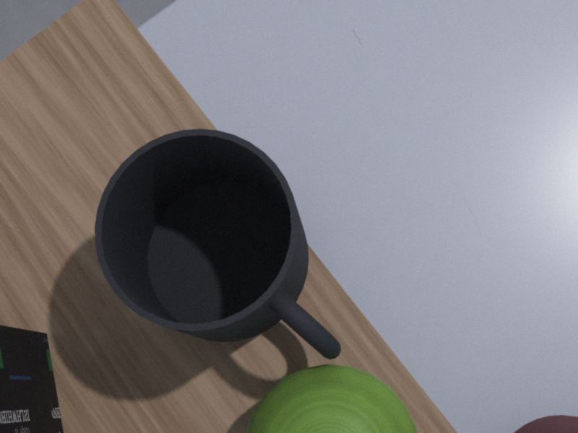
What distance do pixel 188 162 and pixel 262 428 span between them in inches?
5.24

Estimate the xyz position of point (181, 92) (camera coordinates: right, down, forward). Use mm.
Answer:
(-60, -70, 501)

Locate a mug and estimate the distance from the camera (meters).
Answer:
(206,239), 0.480 meters

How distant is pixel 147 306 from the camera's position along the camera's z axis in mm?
416

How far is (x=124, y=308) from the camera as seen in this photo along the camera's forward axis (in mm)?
480

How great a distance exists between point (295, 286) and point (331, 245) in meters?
0.049

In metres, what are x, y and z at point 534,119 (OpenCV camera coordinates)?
(0.134, -0.053, 0.484)

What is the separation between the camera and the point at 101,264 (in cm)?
38.9

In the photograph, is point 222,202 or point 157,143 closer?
point 157,143

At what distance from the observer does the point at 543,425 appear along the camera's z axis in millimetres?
419

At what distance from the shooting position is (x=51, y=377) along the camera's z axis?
1.544 ft

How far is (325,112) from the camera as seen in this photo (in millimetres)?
493

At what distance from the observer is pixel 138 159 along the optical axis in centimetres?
39.9

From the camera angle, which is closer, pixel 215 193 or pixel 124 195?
pixel 124 195

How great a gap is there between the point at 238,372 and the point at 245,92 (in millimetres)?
155

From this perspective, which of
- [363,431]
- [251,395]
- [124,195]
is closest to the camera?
[363,431]

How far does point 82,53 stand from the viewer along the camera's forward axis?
51.0 cm

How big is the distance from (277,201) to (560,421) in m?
0.181
